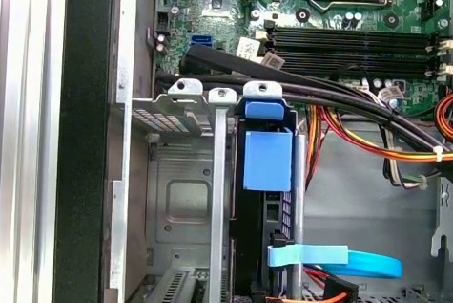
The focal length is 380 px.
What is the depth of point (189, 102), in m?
0.18
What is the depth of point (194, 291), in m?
0.26
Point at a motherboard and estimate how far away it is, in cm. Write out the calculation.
Pixel: (349, 6)
Opposite edges: (156, 22), (449, 22)
Size in pixels = 449 - 156 = 293 px
True size ≈ 24.2 cm
Distance from the camera = focal length · true size / size in pixels = 380 · 24.2 / 293 = 31.4 cm
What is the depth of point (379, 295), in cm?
31.8
